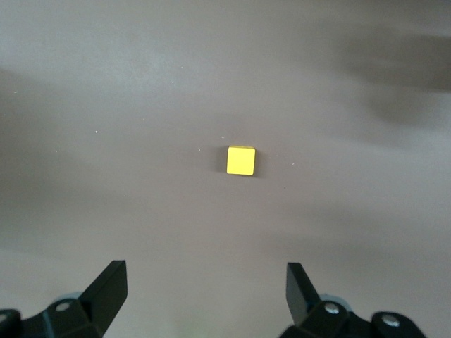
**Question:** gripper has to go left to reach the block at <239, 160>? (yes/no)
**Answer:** no

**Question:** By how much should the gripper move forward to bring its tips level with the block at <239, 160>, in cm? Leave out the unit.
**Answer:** 36.7

